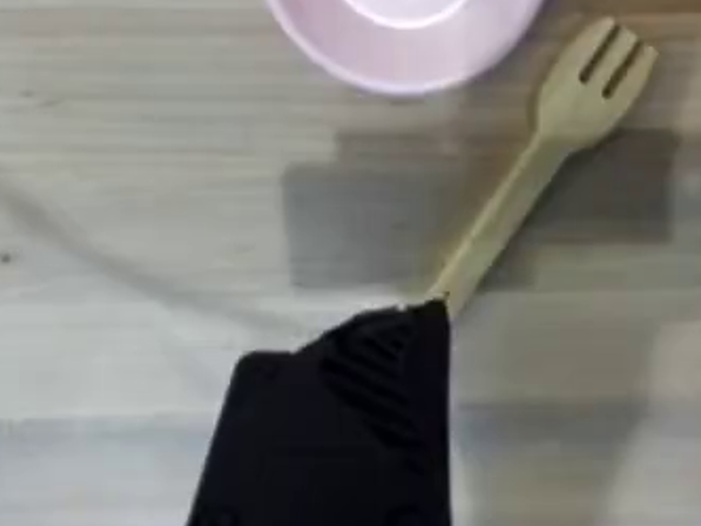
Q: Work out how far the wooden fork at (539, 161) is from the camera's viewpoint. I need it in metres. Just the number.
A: 0.24
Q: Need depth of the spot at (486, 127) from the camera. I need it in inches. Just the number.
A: 9
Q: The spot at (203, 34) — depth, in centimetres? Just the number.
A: 23
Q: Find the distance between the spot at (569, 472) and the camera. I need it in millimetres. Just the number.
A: 292
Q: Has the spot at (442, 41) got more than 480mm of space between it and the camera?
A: no
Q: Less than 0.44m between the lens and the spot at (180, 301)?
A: yes
